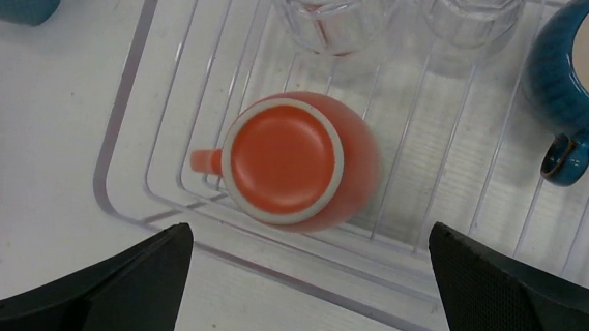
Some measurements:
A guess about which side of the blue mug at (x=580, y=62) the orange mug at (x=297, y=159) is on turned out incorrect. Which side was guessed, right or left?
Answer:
right
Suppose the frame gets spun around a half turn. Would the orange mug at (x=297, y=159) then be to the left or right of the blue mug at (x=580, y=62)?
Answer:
right
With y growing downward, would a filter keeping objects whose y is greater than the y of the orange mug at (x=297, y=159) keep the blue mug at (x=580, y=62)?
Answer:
no
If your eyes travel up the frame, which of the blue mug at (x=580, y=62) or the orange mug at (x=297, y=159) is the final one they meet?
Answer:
the blue mug
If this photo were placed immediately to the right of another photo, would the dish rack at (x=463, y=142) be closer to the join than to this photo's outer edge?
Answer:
no
